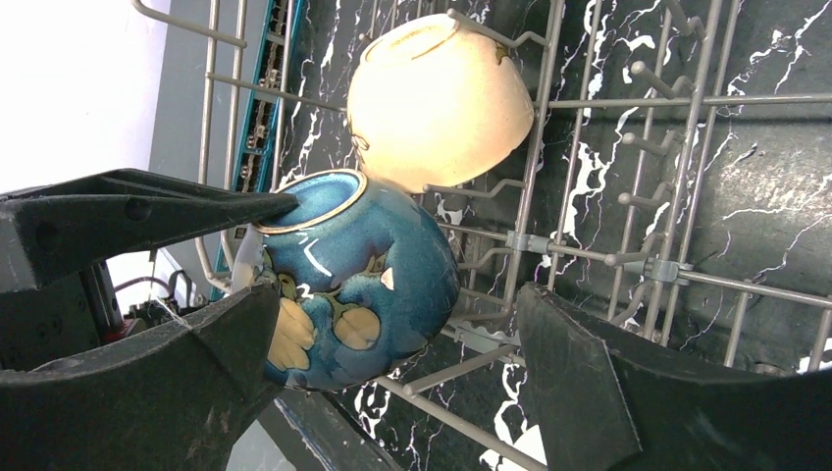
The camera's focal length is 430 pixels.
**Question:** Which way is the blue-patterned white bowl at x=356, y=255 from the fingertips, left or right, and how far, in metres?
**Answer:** Left by 0.018 m

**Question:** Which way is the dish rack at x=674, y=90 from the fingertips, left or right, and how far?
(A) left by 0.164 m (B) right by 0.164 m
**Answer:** B

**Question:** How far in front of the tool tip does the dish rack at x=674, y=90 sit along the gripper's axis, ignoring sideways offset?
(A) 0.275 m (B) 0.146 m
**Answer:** B

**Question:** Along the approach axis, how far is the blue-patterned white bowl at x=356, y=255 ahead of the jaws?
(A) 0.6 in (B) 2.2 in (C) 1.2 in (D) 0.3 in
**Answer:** C

